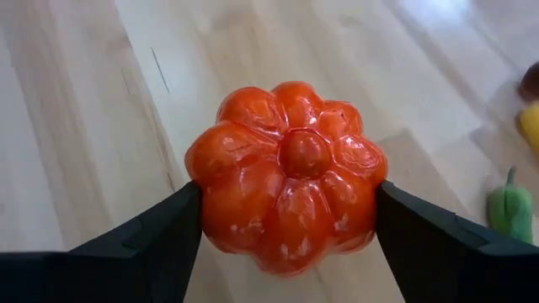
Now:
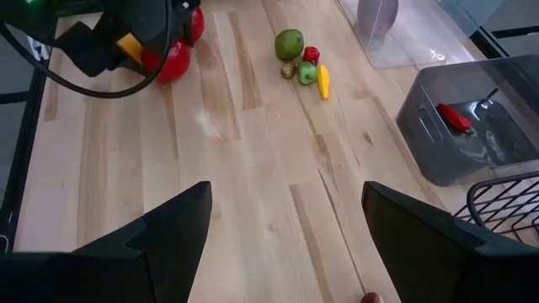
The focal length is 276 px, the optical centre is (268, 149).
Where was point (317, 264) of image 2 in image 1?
[433, 51]
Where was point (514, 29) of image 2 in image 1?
out of view
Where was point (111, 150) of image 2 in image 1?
out of view
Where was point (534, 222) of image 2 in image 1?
out of view
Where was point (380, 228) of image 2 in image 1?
on the gripper
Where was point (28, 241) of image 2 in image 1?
out of view
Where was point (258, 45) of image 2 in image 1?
out of view
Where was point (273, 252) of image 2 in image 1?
[359, 48]
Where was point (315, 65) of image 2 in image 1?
out of view
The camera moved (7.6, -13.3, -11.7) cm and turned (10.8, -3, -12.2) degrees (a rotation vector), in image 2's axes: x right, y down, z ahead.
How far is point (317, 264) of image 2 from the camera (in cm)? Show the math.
Match in image 1: (433, 51)
Lens distortion: small
Corrected for the turn = (433, 51) rotated by (-10.8, 3, 12.2) degrees = (458, 142)
Shift in x = 458 - 317 = 141 px
Pixels from centre = 458 - 268 = 190 px
Depth = (focal length * move right - pixels from centre * move ahead) / shift = (276 * 7.6 - 190 * (-11.7)) / 141 = (2097.6 - (-2223)) / 141 = 4320.6 / 141 = 30.6 cm
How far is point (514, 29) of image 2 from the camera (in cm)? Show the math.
Match in image 1: out of view, so can't triangulate
Estimated depth: about 186.5 cm
